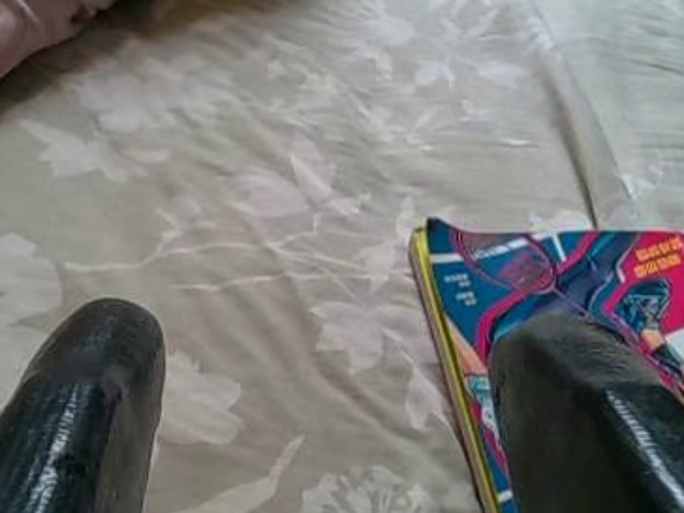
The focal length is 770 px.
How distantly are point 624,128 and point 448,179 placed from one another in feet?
0.50

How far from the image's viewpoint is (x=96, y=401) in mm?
70

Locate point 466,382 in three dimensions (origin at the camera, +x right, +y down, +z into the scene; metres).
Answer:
(0.051, 0.053, 0.314)

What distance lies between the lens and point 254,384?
302 mm

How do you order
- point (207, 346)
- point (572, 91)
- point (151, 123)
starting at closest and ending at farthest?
point (207, 346)
point (151, 123)
point (572, 91)

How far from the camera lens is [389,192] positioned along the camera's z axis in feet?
1.34

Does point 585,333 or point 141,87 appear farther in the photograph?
point 141,87

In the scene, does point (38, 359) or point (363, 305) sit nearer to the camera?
point (38, 359)

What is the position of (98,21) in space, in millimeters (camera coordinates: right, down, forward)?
(-144, -138, 443)

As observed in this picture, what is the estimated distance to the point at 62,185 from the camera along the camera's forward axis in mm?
350

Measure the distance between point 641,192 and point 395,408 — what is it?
0.24 m

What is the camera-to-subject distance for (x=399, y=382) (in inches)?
12.61

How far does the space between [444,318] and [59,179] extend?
0.627ft

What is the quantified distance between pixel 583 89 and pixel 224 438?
364 mm

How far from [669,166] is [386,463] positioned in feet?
0.99

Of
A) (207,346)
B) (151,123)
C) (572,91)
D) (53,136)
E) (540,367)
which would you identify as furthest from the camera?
(572,91)

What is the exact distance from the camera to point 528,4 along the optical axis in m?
0.58

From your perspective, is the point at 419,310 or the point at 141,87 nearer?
the point at 419,310

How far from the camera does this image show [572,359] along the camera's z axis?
3.30 inches

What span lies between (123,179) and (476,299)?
7.00 inches

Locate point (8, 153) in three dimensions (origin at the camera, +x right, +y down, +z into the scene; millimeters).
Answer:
(-161, -50, 354)

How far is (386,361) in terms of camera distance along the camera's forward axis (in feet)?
1.07

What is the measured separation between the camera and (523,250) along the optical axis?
1.255ft
